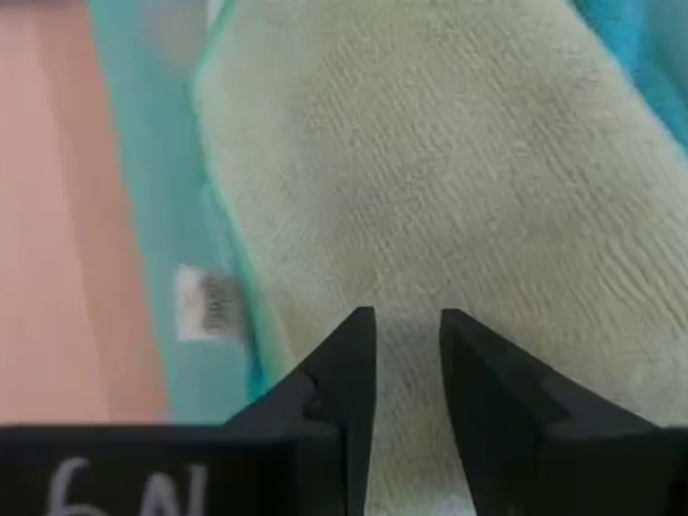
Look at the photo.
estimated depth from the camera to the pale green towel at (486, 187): 11.3 centimeters
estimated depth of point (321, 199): 13.1 centimeters
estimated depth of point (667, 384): 9.7 centimeters
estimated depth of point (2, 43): 24.5 centimeters
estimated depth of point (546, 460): 5.8 centimeters
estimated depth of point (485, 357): 8.1 centimeters
